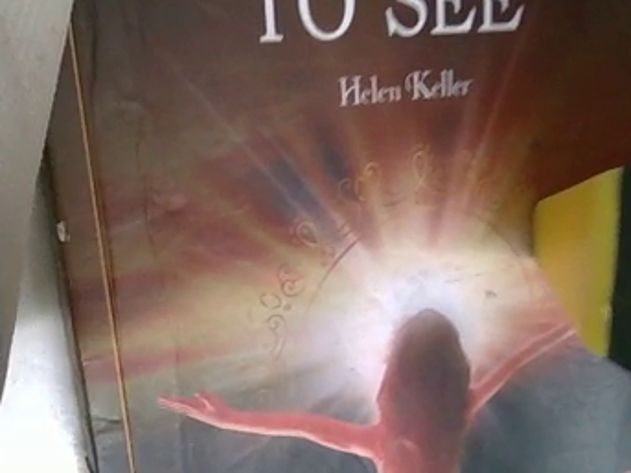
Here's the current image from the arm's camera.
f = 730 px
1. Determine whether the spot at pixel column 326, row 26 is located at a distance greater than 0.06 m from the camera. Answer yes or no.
yes
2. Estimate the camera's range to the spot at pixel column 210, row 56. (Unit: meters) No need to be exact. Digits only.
0.13
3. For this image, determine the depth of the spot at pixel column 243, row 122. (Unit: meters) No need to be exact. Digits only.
0.13
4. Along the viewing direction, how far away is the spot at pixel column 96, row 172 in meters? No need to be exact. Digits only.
0.12
